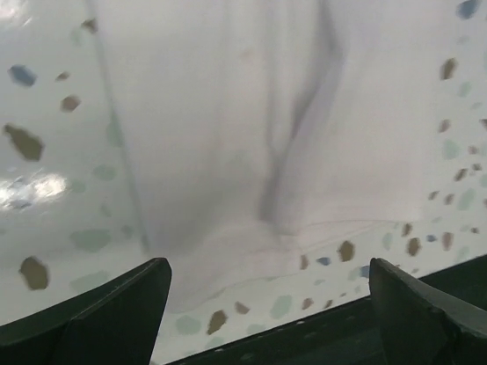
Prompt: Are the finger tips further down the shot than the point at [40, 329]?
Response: nope

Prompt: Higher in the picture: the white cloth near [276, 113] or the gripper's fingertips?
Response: the white cloth near [276, 113]

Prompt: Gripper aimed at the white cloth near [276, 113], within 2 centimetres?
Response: yep

